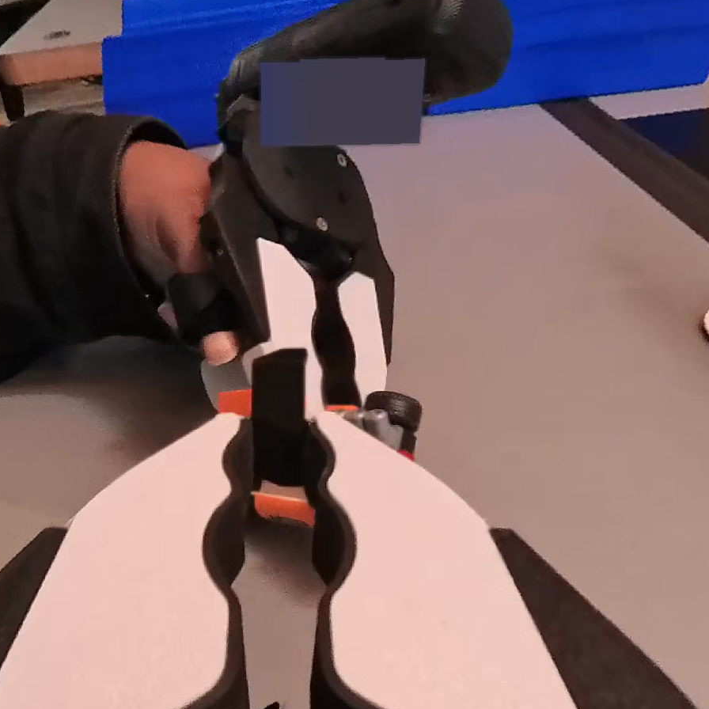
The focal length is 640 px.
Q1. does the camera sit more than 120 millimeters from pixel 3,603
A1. no

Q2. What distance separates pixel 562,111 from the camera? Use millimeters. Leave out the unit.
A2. 674

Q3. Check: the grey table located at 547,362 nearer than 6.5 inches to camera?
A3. no

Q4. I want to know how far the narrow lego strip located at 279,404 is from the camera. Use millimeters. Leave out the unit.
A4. 141

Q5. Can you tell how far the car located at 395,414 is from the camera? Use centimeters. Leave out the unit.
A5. 22.2

